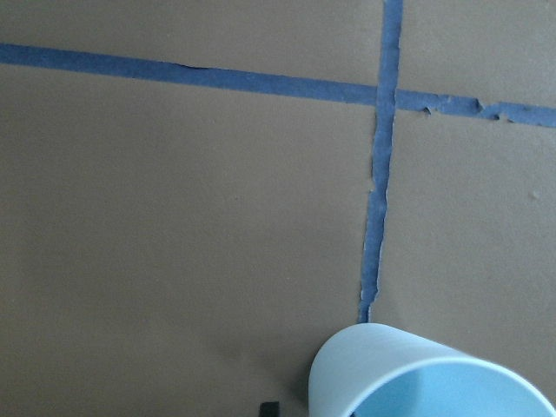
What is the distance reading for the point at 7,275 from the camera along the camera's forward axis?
19.0 cm

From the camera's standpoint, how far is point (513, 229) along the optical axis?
0.661ft

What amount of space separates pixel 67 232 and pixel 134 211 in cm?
3.3

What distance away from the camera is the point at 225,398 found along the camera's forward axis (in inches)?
7.60

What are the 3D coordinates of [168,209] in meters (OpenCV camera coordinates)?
(-0.053, -0.001, 0.194)

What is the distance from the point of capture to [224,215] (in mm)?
195

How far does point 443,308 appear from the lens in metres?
0.199

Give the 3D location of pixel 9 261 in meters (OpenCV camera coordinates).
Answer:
(-0.127, 0.024, 0.190)

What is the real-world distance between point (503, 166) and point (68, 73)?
0.716 ft

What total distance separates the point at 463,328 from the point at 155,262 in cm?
15.3

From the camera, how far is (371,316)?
0.197 meters

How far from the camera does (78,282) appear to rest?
191mm

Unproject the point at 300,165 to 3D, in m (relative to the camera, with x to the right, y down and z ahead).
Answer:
(0.011, -0.022, 0.197)

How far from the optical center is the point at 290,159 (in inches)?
7.77

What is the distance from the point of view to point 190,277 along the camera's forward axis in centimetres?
19.4

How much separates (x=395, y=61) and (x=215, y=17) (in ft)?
0.300

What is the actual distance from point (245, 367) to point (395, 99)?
0.150 metres

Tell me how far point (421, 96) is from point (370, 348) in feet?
0.405
